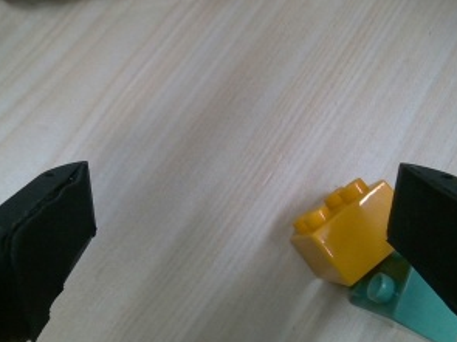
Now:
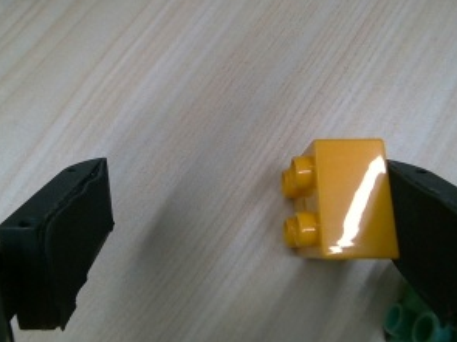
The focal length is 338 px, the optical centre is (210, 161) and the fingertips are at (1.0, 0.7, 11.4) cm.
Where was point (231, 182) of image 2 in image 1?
[234, 181]
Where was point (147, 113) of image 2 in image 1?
[162, 121]
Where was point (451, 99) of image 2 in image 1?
[420, 113]
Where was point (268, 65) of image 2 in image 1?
[266, 81]
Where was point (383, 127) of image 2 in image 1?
[362, 136]
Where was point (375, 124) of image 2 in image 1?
[356, 133]
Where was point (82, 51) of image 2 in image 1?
[104, 66]
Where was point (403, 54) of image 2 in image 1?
[381, 74]
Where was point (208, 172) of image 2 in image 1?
[214, 172]
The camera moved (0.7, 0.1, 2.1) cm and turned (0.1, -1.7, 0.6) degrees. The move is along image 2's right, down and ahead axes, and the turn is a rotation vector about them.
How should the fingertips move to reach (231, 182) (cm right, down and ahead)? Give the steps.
In image 1: (234, 181)
Lens distortion: small
Corrected for the turn = (234, 181) rotated by (-0.1, 1.7, -0.6) degrees = (244, 181)
Shift in x = 244 - 231 = 13 px
Pixels from centre = 244 - 210 = 34 px
Depth = (focal length · move right - pixels from centre · move ahead) / shift = (338 · 0.7 - 34 · 2.1) / 13 = (236.6 - 71.4) / 13 = 165.2 / 13 = 12.7 cm
Right of the camera = (x - centre x) · depth / focal length = (231 - 210) · 12.7 / 338 = 0.8 cm
Down from the camera = (y - centre y) · depth / focal length = (182 - 161) · 12.7 / 338 = 0.8 cm
Offset = (right, down, depth) - fingertips = (0.8, 0.8, 12.7) - (1.0, 0.7, 11.4) = (-0.2, 0.1, 1.3) cm
Between the fingers? maybe
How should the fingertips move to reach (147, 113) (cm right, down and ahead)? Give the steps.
In image 1: (162, 121)
Lens distortion: small
Corrected for the turn = (162, 121) rotated by (-0.1, 1.7, -0.6) degrees = (172, 122)
Shift in x = 172 - 147 = 25 px
Pixels from centre = 172 - 210 = -38 px
Depth = (focal length · move right - pixels from centre · move ahead) / shift = (338 · 0.7 - (-38) · 2.1) / 25 = (236.6 - (-79.8)) / 25 = 316.4 / 25 = 12.7 cm
Right of the camera = (x - centre x) · depth / focal length = (147 - 210) · 12.7 / 338 = -2.4 cm
Down from the camera = (y - centre y) · depth / focal length = (113 - 161) · 12.7 / 338 = -1.8 cm
Offset = (right, down, depth) - fingertips = (-2.4, -1.8, 12.7) - (1.0, 0.7, 11.4) = (-3.4, -2.5, 1.3) cm
Between the fingers? no
